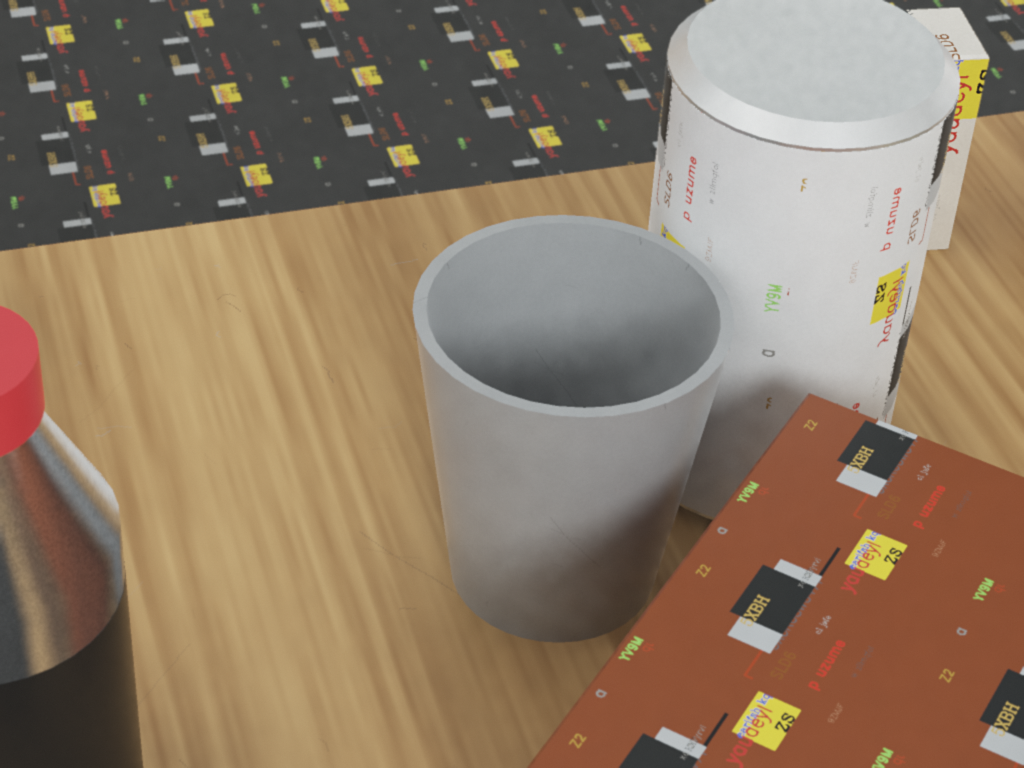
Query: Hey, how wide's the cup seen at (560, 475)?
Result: about 63 mm
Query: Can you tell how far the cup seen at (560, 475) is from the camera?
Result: about 487 mm
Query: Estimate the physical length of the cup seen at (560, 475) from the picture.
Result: about 98 mm
